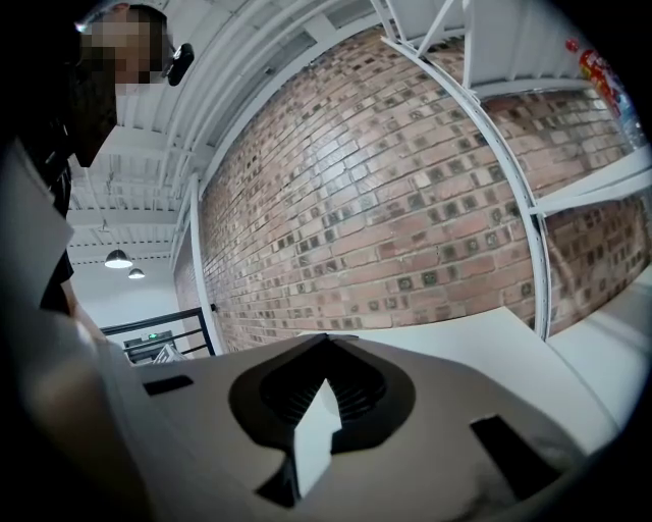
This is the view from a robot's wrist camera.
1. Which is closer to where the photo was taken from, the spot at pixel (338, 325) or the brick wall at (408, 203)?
brick wall at (408, 203)
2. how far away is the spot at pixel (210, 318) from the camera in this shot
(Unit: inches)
53.3
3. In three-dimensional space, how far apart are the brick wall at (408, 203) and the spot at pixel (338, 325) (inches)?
21.2
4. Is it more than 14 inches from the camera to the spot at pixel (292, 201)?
Yes
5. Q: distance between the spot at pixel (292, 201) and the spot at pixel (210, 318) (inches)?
61.5
